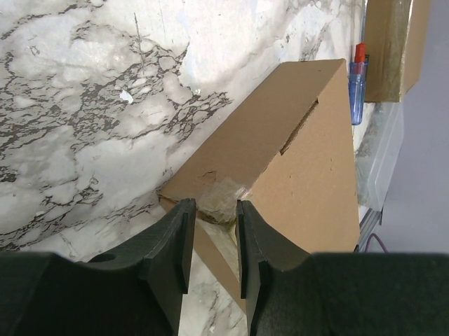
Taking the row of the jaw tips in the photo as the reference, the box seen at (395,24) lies above it.
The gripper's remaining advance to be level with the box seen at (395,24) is 0.332 m.
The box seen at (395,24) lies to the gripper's right.
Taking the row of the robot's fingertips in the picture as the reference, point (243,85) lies above it.
